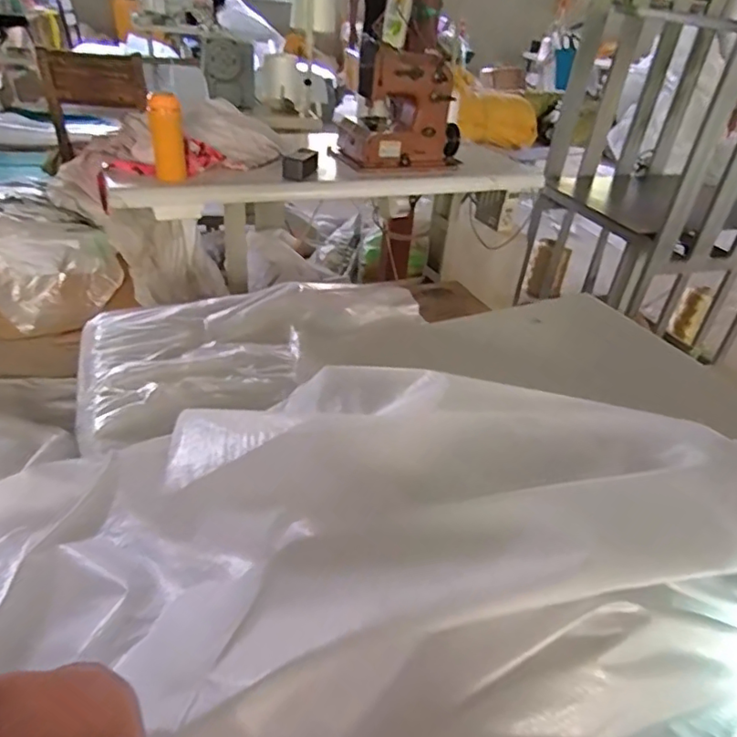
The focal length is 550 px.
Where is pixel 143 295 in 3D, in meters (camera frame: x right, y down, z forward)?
(-0.685, -0.221, 1.677)

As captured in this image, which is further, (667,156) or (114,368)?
(667,156)

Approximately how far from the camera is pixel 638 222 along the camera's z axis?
2.01 m

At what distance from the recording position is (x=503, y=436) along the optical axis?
0.52m

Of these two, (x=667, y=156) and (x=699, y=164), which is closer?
(x=699, y=164)

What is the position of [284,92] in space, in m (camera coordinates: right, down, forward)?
(-0.289, -0.946, 1.888)

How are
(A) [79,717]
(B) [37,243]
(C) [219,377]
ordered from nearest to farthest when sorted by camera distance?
(A) [79,717] < (C) [219,377] < (B) [37,243]

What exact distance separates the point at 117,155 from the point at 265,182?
329 mm

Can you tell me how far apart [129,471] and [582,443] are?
0.62m

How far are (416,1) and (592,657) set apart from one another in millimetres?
1765

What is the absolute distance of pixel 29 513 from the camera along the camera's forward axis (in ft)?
2.83

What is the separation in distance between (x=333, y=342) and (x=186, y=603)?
69.7 cm

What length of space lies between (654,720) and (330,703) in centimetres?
21.3

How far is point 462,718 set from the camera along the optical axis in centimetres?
37.4

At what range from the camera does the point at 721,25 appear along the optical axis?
1.67m

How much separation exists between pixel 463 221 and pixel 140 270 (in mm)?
1023

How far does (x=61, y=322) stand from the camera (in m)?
1.67

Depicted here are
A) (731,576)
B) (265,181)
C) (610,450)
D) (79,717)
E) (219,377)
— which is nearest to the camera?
(79,717)

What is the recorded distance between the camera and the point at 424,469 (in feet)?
1.65

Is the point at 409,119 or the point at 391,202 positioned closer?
the point at 409,119

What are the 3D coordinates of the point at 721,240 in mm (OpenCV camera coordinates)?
(985, -357, 1534)

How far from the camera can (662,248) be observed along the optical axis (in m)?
1.48

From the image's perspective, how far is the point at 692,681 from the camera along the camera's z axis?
1.207 feet
